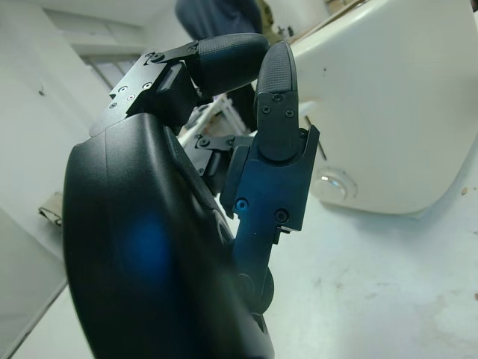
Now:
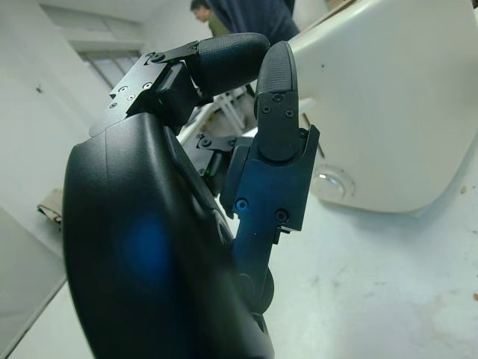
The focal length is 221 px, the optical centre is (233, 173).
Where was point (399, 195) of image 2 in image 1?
[401, 197]
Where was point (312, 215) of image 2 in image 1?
[314, 217]
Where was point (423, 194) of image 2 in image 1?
[424, 195]
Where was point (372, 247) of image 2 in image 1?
[374, 249]
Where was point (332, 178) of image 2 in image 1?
[334, 180]
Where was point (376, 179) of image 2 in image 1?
[378, 181]
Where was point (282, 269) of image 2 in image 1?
[284, 271]
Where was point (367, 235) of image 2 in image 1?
[369, 236]
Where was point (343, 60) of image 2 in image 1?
[344, 64]
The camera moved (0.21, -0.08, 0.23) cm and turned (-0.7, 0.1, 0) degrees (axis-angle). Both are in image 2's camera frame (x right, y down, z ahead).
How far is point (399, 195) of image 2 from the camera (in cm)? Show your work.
Same point in image 1: (401, 197)
Lens distortion: small
With the camera's turn undone = (401, 197) rotated by (0.7, -0.1, 0) degrees = (400, 194)
Disparity in x = 400 - 399 = 1 px, too small to triangulate
Depth by eye ≈ 17.8 cm
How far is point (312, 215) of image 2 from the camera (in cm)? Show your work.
Same point in image 1: (314, 217)
Lens distortion: small
With the camera's turn undone = (314, 217) rotated by (0.7, -0.1, 0) degrees = (313, 214)
Disparity in x = 313 - 312 = 1 px, too small to triangulate
Depth by eye ≈ 26.0 cm
